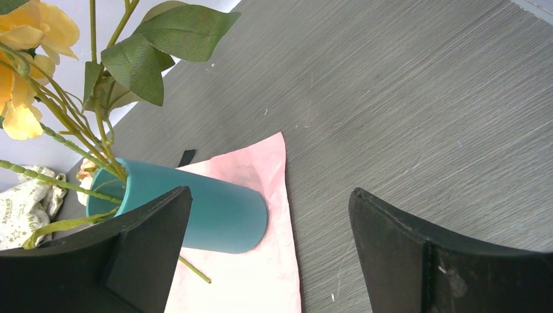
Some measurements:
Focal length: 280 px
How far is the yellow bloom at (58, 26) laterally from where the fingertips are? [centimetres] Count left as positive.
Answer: 13.0
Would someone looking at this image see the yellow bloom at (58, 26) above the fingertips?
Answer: yes
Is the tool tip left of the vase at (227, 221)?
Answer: no
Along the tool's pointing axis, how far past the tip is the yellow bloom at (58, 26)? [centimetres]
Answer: 9.3
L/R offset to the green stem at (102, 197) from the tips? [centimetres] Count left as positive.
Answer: 16.5
